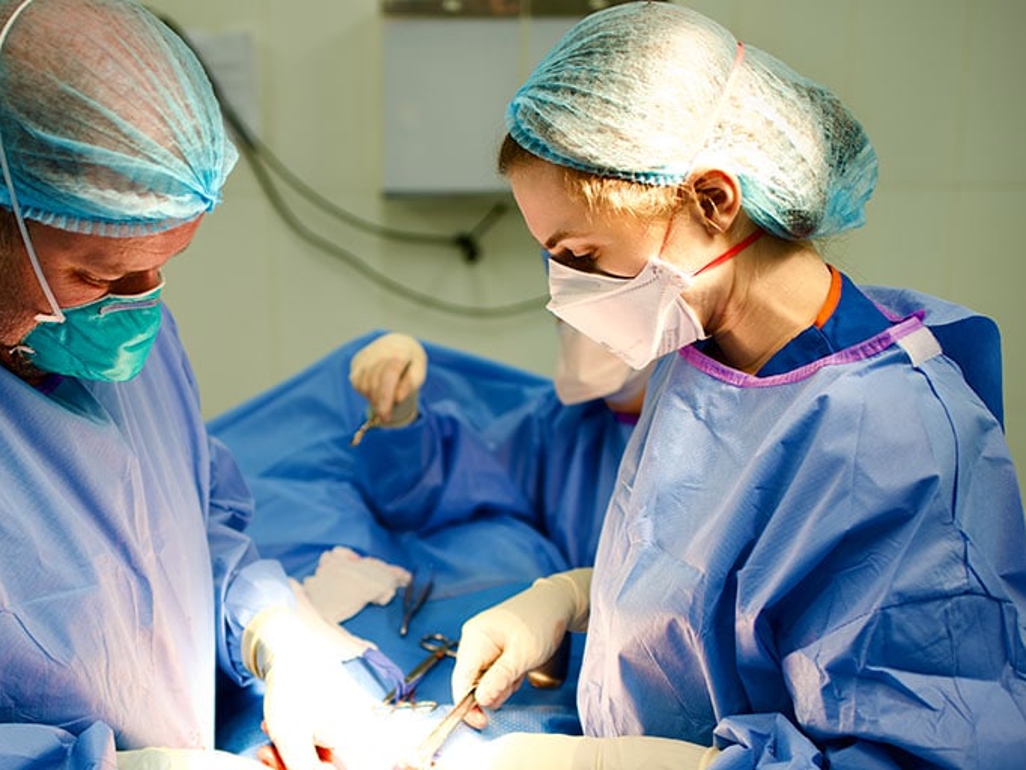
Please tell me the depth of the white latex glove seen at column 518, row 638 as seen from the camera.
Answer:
1309 mm
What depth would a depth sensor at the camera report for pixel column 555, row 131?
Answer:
1098 mm
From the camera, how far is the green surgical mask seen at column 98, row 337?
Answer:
1100 mm
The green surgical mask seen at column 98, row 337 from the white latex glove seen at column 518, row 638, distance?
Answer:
516 mm
